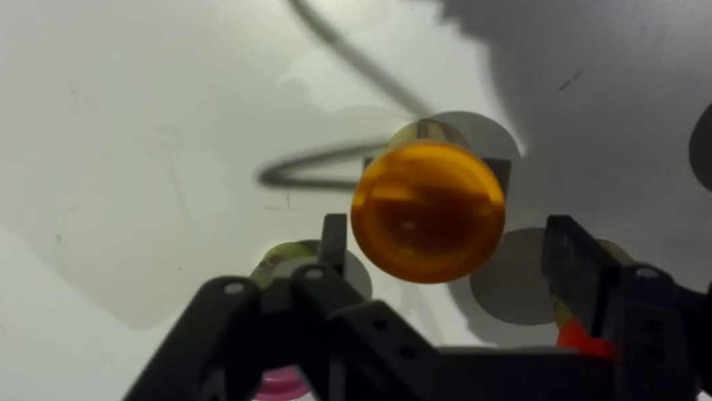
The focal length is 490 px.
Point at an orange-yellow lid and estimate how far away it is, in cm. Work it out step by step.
Location: (428, 197)
Edges: (351, 211), (504, 211)
Size in the image = 504 - 351 = 153 px
Physical size: about 5.0 cm
Depth = focal length * physical size / size in the image = 490 * 5.0 / 153 = 16.0 cm
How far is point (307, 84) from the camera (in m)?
0.207
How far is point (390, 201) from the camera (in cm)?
15.9
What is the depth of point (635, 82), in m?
0.190
